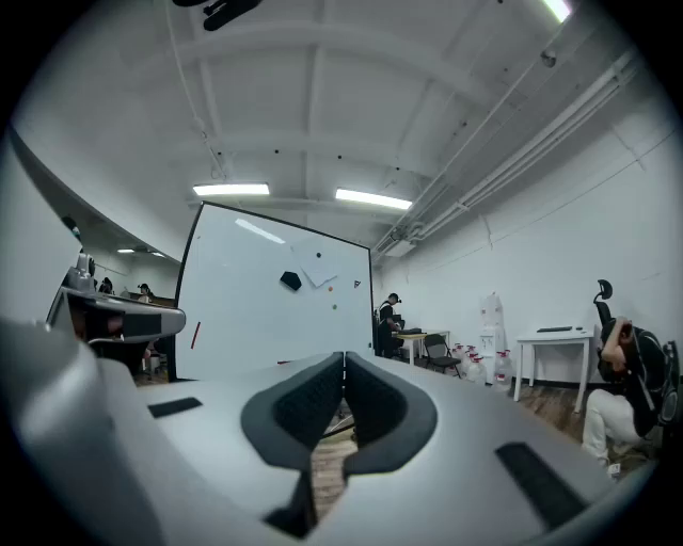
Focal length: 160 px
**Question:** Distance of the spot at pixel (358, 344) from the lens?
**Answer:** About 42 in.

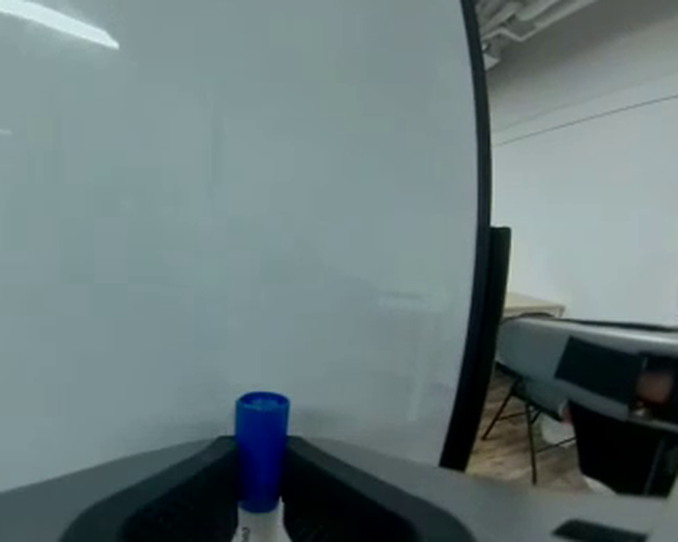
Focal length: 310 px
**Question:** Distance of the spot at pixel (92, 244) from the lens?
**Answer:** About 4 in.

